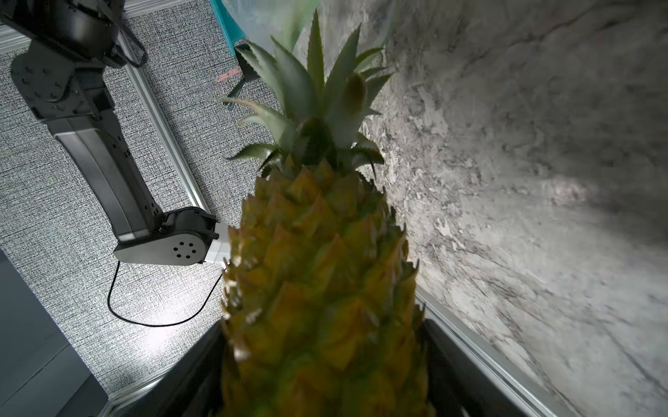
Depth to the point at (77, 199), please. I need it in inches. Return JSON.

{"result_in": 27.9}

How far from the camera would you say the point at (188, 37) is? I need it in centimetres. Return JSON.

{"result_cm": 71.3}

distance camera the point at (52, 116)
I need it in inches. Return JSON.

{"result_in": 10.5}

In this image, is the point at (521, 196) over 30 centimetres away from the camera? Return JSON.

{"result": false}

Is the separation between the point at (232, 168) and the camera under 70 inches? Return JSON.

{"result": true}

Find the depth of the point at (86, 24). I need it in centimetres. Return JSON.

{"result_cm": 24.1}

